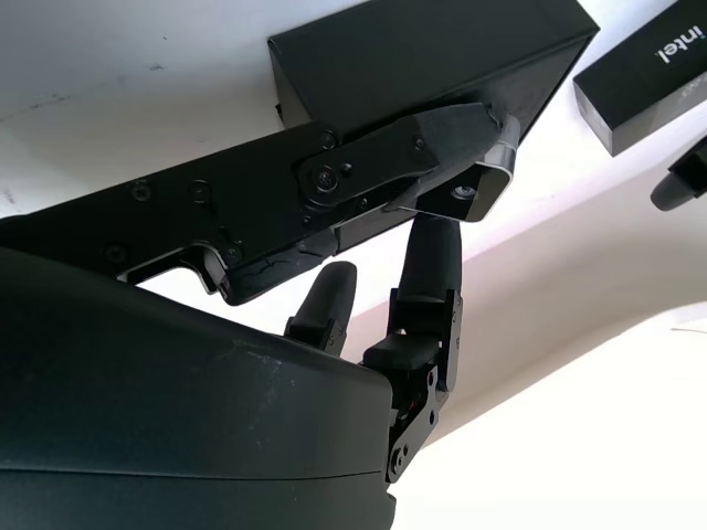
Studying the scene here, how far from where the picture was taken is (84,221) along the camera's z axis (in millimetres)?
69

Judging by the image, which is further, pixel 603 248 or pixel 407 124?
pixel 603 248

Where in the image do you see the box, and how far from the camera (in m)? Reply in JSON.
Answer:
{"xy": [420, 56], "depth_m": 0.115}

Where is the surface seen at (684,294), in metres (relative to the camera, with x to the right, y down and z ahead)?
(0.750, 0.066, 1.001)

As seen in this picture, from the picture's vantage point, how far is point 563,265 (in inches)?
42.28

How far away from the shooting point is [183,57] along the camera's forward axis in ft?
0.355

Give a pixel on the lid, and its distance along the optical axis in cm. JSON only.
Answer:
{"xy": [652, 65], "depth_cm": 22.5}

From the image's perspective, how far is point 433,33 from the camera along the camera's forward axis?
0.385 ft

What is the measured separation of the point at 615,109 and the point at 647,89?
1.7 centimetres

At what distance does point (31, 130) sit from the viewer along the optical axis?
0.347ft

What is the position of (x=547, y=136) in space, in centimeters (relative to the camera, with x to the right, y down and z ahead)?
(13.9, -9.7, 32.4)

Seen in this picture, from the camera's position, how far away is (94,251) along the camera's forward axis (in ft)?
0.228

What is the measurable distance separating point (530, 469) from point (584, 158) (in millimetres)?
689

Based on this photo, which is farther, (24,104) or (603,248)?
(603,248)

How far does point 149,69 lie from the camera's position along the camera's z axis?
106 mm

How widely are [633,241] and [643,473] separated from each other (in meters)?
0.526

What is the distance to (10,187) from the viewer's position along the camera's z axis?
11.8 centimetres

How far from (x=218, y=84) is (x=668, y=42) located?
0.231m

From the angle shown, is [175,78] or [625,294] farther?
[625,294]
